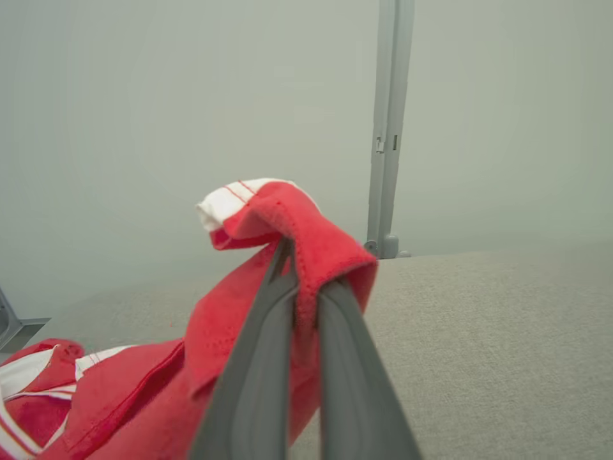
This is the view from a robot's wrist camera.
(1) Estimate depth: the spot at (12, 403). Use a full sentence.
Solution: From where the picture was taken, the spot at (12, 403) is about 0.240 meters away.
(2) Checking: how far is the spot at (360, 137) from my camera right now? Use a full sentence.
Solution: Measured from the camera, the spot at (360, 137) is 0.678 meters away.
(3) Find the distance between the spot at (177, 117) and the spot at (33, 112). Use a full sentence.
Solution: The Euclidean distance from the spot at (177, 117) to the spot at (33, 112) measures 0.282 meters.
